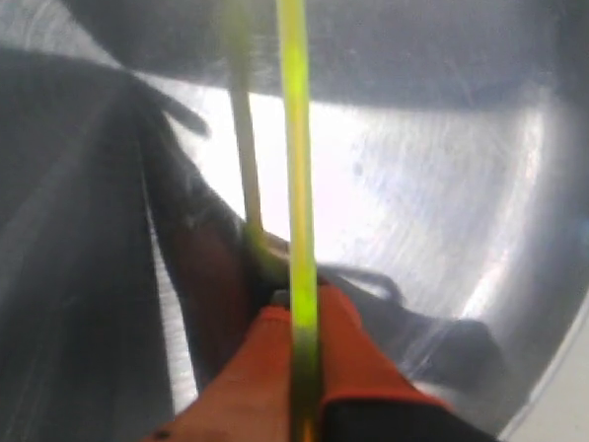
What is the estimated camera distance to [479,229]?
0.433 feet

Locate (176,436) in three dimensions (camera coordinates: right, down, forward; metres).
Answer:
(-0.015, 0.027, 0.064)

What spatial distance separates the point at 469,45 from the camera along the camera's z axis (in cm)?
12.4

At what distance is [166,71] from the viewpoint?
0.364ft

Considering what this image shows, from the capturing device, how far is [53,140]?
10.9 cm

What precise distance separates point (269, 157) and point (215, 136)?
14mm

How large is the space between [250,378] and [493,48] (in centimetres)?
10.2

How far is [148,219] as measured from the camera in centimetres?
11.5

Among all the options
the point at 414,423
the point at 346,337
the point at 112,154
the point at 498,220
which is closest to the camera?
the point at 414,423

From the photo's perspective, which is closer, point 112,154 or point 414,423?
point 414,423

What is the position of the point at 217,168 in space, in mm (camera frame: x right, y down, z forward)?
(-18, -13, 116)

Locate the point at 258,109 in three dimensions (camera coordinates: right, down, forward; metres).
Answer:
(-0.009, -0.027, 0.116)

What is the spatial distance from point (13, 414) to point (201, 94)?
0.086 m

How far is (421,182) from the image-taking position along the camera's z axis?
0.127 metres

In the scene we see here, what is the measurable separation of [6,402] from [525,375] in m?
0.134

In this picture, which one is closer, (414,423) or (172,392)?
(414,423)

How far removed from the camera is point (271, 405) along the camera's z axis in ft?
0.235

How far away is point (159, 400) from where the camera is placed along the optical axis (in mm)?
122

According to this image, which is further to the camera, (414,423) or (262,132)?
(262,132)

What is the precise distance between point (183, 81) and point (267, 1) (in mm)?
27

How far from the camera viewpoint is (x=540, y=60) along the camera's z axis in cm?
12.8

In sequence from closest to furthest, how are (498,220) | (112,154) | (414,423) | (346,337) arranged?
(414,423) < (346,337) < (112,154) < (498,220)

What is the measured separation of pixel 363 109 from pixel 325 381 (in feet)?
0.228
